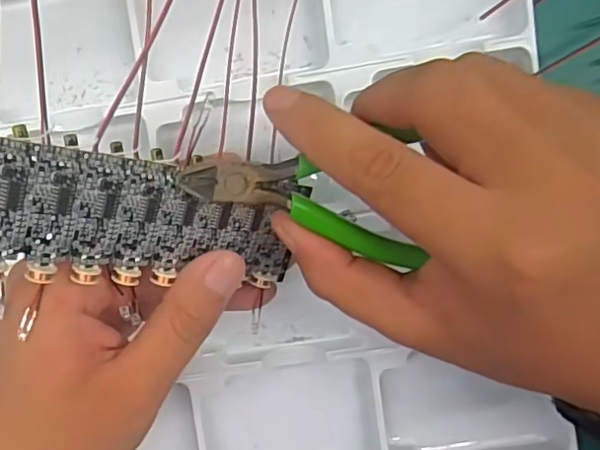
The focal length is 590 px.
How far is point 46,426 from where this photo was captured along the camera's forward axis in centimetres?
19.5

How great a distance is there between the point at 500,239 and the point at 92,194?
0.120 m

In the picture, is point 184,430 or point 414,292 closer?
point 414,292

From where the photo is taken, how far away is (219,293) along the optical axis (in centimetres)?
21.1

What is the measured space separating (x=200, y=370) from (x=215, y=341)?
0.018 meters

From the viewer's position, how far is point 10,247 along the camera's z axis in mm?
169

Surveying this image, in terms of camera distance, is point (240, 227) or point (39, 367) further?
point (240, 227)

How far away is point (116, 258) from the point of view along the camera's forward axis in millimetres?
196

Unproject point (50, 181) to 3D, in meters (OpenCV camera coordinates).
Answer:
(-0.076, -0.014, 0.171)

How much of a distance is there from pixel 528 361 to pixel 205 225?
0.117 m

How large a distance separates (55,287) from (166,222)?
0.044 meters

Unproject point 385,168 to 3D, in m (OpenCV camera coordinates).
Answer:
(0.024, -0.017, 0.189)

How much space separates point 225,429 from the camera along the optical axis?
0.987 feet

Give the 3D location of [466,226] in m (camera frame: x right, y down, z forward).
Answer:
(0.044, 0.001, 0.180)

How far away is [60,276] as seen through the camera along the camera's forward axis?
18.8cm

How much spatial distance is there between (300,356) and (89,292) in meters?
0.132

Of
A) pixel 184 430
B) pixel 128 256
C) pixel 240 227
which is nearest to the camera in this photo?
pixel 128 256

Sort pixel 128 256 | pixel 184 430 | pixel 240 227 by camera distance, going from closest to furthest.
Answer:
1. pixel 128 256
2. pixel 240 227
3. pixel 184 430

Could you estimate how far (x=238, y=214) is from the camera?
227mm

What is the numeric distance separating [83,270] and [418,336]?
0.387 feet

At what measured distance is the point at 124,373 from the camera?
0.652 feet

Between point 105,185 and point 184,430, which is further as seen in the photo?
point 184,430

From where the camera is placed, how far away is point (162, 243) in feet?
0.681
